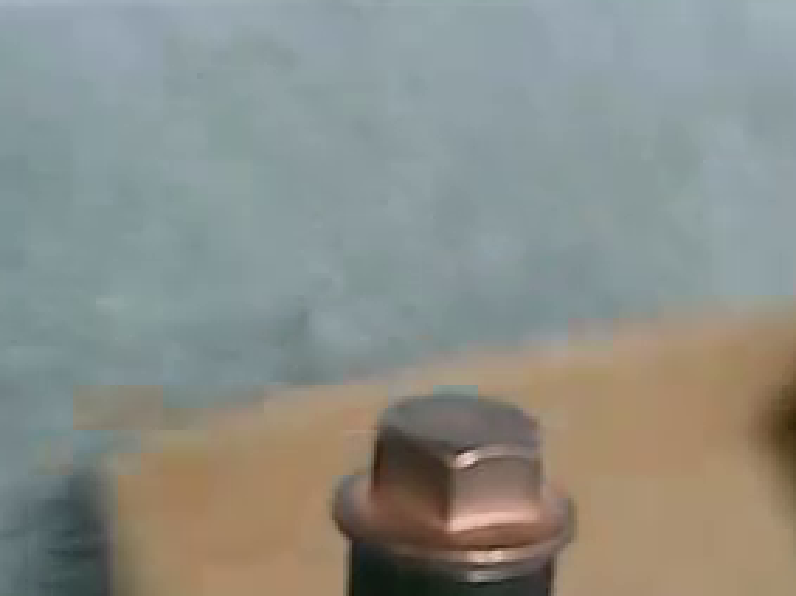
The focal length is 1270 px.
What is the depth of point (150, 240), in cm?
31.3
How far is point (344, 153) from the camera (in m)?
0.337
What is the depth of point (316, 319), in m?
0.301
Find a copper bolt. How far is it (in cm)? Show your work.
Pixel: (457, 499)
Edges: (374, 456), (571, 515)
Apparent span = √((571 − 374)² + (515 − 456)²) = 206 px
Real span ≈ 1.9 cm
Depth = focal length × real span / apparent span = 1270 × 1.9 / 206 = 11.7 cm
